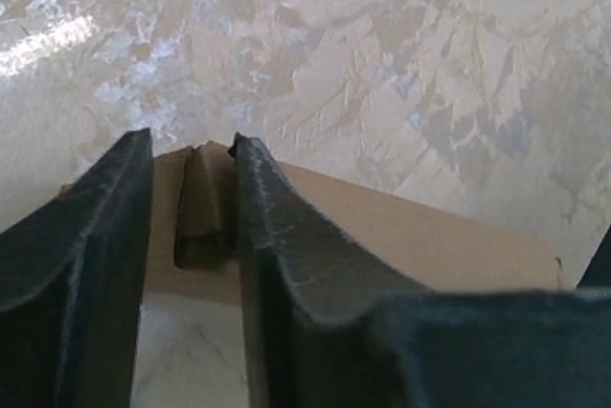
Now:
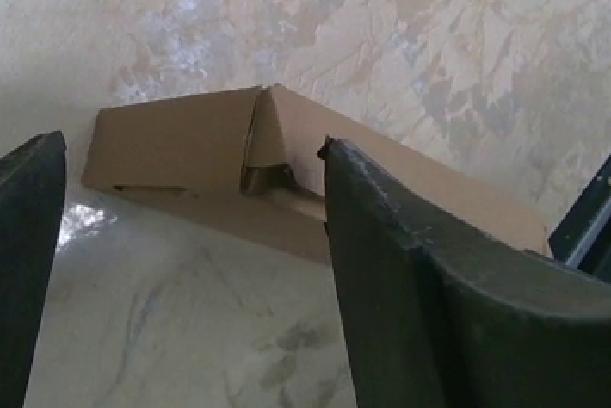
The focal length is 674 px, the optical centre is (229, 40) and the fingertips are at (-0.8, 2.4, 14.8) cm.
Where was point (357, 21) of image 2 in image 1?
[336, 60]
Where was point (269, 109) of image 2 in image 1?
[199, 169]
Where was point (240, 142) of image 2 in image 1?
[175, 209]
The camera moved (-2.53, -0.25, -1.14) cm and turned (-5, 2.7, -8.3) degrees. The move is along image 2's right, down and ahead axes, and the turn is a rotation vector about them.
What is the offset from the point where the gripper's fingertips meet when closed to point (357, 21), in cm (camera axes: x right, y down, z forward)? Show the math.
In image 1: (336, 60)
Lens distortion: small
With the camera's turn undone = (336, 60) rotated by (5, -2.7, 8.3) degrees = (304, 14)
Disparity in x = 304 - 357 = -53 px
Pixels from centre = 304 - 229 = 75 px
Depth = (focal length * move right - pixels from centre * move ahead) / disparity = (674 * (-2.53) - 75 * (-1.14)) / (-53) = (-1705.22 - (-85.5)) / (-53) = -1619.72 / (-53) = 30.6 cm
Right of the camera = (x - centre x) * depth / focal length = (357 - 229) * 30.6 / 674 = 5.8 cm
Down from the camera = (y - centre y) * depth / focal length = (21 - 40) * 30.6 / 674 = -0.9 cm
Offset = (right, down, depth) - fingertips = (5.8, -0.9, 30.6) - (-0.8, 2.4, 14.8) = (6.6, -3.3, 15.8) cm
Is that point where the fingertips would close? no
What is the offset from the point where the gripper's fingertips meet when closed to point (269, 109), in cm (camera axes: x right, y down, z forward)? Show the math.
In image 1: (199, 169)
Lens distortion: small
With the camera's turn undone = (199, 169) rotated by (5, -2.7, 8.3) degrees = (154, 102)
Disparity in x = 154 - 269 = -115 px
Pixels from centre = 154 - 229 = -75 px
Depth = (focal length * move right - pixels from centre * move ahead) / disparity = (674 * (-2.53) - (-75) * (-1.14)) / (-115) = (-1705.22 - 85.5) / (-115) = -1790.72 / (-115) = 15.6 cm
Right of the camera = (x - centre x) * depth / focal length = (269 - 229) * 15.6 / 674 = 0.9 cm
Down from the camera = (y - centre y) * depth / focal length = (109 - 40) * 15.6 / 674 = 1.6 cm
Offset = (right, down, depth) - fingertips = (0.9, 1.6, 15.6) - (-0.8, 2.4, 14.8) = (1.7, -0.8, 0.8) cm
Is that point where the fingertips would close? maybe
